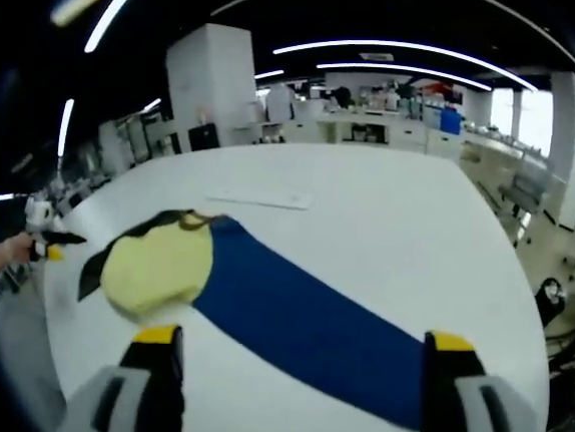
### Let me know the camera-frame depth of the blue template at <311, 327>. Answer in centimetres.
Its depth is about 20.8 centimetres.

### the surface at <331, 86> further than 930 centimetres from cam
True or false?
false

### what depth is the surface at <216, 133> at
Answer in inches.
Approximately 103.5 inches.

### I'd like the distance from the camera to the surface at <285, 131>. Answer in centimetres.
235.2 centimetres, roughly.

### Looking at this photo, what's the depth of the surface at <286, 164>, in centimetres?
That's 71.5 centimetres.

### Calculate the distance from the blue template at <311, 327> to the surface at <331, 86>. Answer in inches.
Close to 262.5 inches.

